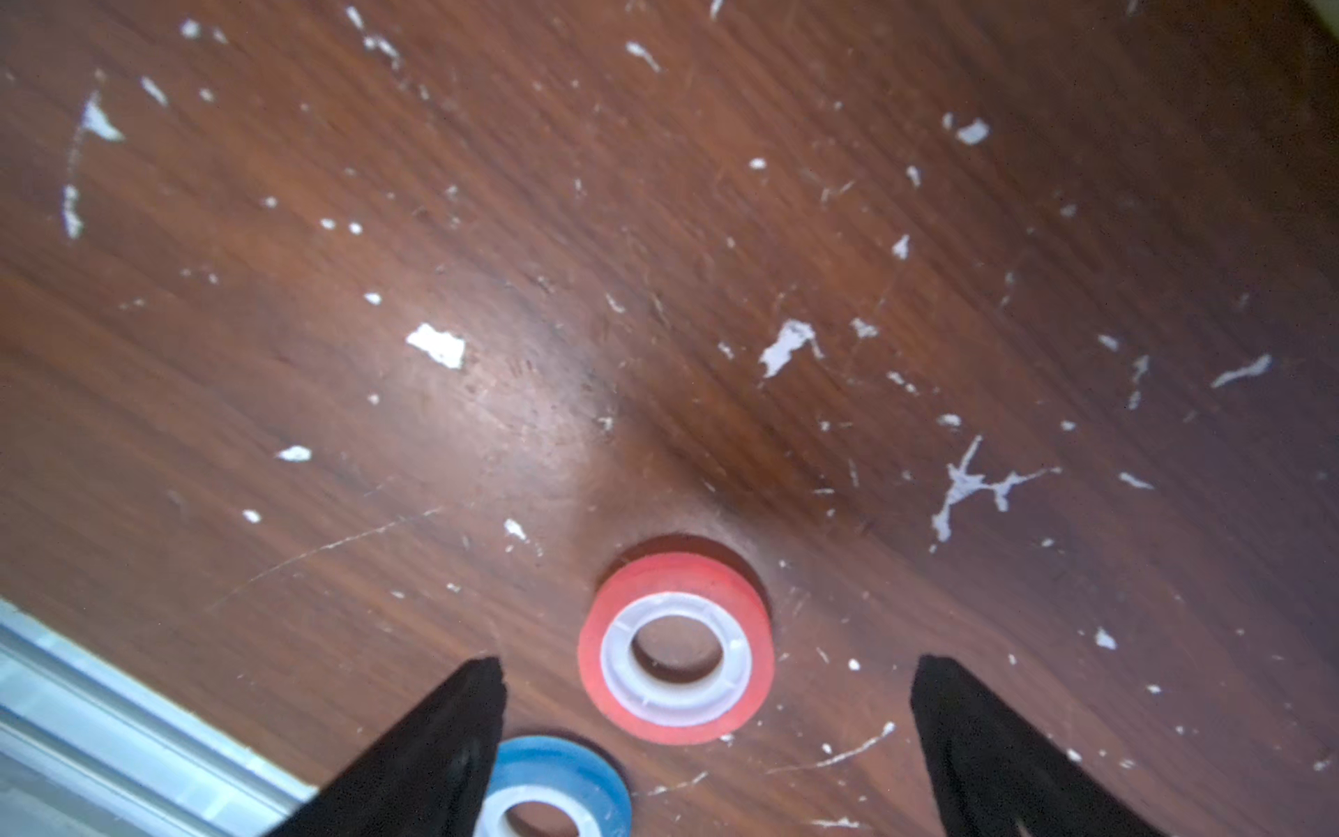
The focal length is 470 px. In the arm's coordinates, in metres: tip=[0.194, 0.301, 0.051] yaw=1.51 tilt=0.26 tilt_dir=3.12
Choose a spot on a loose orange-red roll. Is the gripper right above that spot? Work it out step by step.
Loose orange-red roll: at (676, 649)
Going straight down, the gripper lands at: (712, 608)
Gap right in the picture ≈ -0.010 m
Gap up in the picture ≈ -0.017 m
Picture right, in the arm's axes = (cos(yaw), sin(yaw)) = (cos(1.51), sin(1.51)) = (0.061, 0.998)
Picture up, in the arm's axes = (-sin(yaw), cos(yaw)) = (-0.998, 0.061)
Move = gap right × picture right + gap up × picture up = -0.010 × (0.061, 0.998) + (-0.017) × (-0.998, 0.061) = (0.016, -0.011) m
Target = tip + move = (0.194, 0.301) + (0.016, -0.011) = (0.210, 0.290) m
Length of the move = √(0.016² + (-0.011)²) = 0.019 m
Lined up (within 0.02 m)? 0.019 < 0.02, so yes
